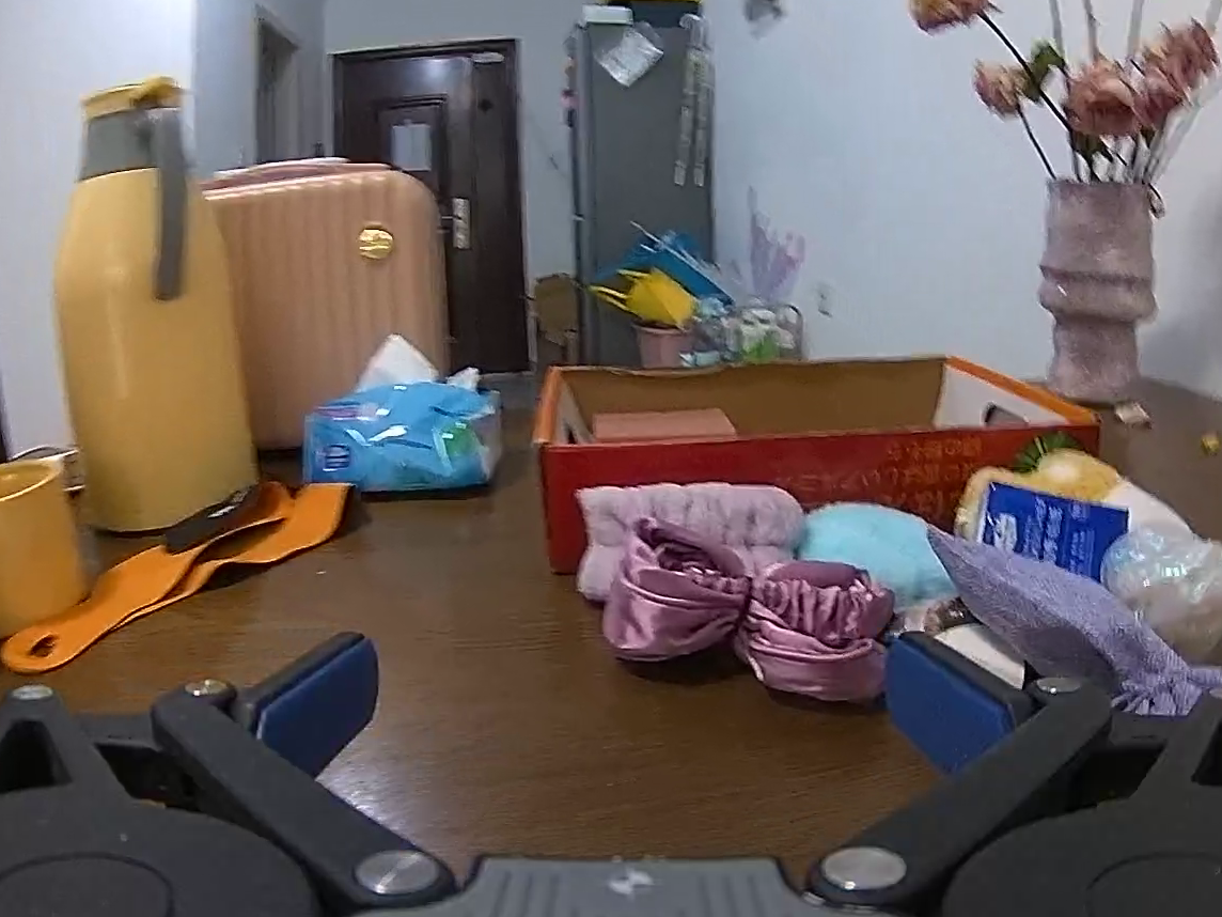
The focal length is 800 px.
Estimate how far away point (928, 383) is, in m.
0.63
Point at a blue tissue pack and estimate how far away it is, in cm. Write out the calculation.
Position in the image: (404, 441)
Edges: (303, 437), (500, 437)
Span in the image = 500 − 303 = 197 px
Actual span ≈ 14.2 cm
Depth = focal length × actual span ÷ span in the image = 800 × 14.2 ÷ 197 = 57.7 cm
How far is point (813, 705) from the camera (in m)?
0.29
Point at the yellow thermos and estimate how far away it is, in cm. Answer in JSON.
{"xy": [142, 329], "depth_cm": 44.8}
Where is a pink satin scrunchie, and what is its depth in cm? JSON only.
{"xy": [746, 612], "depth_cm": 31.6}
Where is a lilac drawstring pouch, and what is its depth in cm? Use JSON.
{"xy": [1055, 618], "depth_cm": 24.7}
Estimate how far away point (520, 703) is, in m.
0.30
